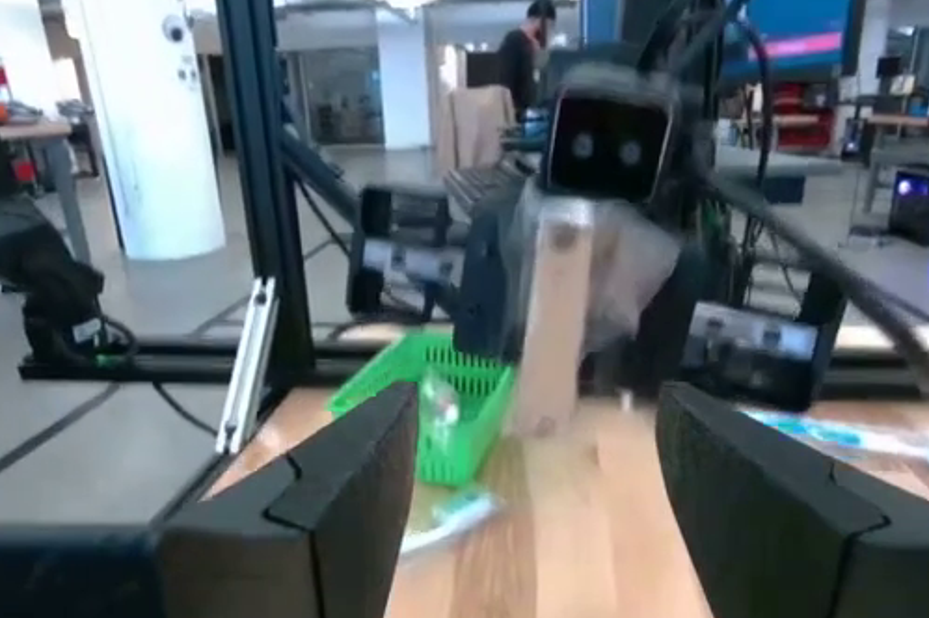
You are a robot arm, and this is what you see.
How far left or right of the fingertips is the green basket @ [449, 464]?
3.2 cm to the left
